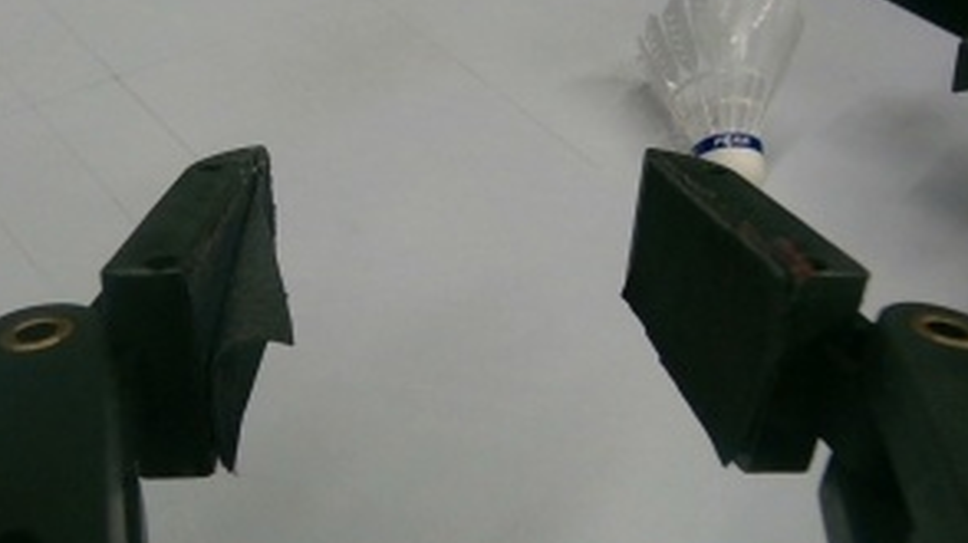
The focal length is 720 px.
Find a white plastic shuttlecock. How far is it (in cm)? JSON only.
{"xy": [722, 37], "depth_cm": 26.5}
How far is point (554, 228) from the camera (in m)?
0.249
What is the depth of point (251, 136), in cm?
24.9
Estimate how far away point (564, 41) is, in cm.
32.9
